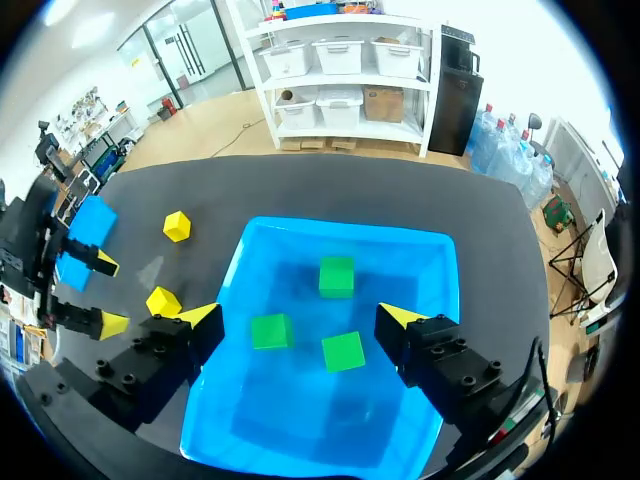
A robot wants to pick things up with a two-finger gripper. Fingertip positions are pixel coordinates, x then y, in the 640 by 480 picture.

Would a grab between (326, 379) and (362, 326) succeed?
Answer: Yes

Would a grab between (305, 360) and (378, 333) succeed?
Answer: Yes

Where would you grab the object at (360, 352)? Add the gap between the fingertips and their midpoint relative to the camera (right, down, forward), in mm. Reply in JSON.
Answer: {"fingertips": [[315, 357], [372, 345]], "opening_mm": 51, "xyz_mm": [32, 104, 162]}

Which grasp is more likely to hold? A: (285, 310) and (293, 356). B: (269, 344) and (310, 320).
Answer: A

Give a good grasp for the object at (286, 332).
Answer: [[289, 303], [289, 366]]

